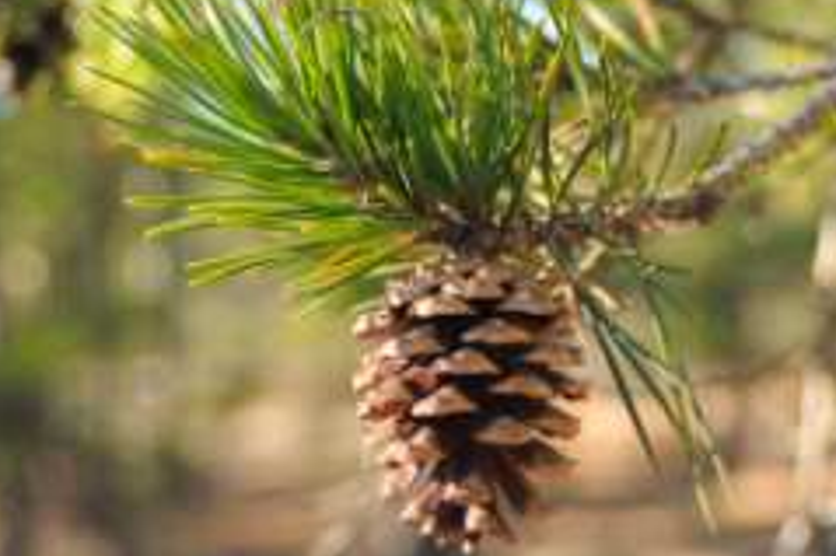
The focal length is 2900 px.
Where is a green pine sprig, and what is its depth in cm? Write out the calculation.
Location: (344, 92)
Endpoints: (117, 36), (617, 131)
Size in the image = sqrt((617 - 117)**2 + (131 - 36)**2) = 509 px
True size ~ 9.3 cm
Depth = focal length * true size / size in the image = 2900 * 9.3 / 509 = 53.0 cm
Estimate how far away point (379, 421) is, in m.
0.53
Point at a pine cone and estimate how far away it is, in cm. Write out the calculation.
Location: (470, 389)
Endpoints: (449, 543), (487, 260)
Size in the image = sqrt((487 - 449)**2 + (543 - 260)**2) = 286 px
True size ~ 5.2 cm
Depth = focal length * true size / size in the image = 2900 * 5.2 / 286 = 52.7 cm
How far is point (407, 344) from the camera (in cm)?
52.2
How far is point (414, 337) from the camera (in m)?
0.52
